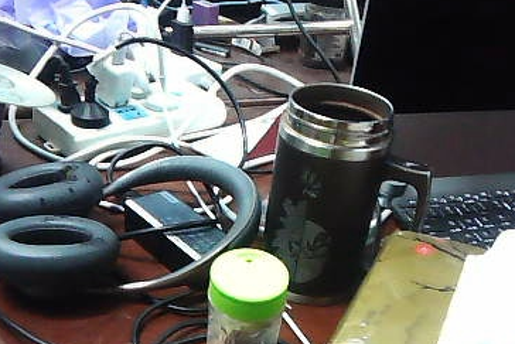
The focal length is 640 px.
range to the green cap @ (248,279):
40.4 cm
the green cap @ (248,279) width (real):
4.8 cm
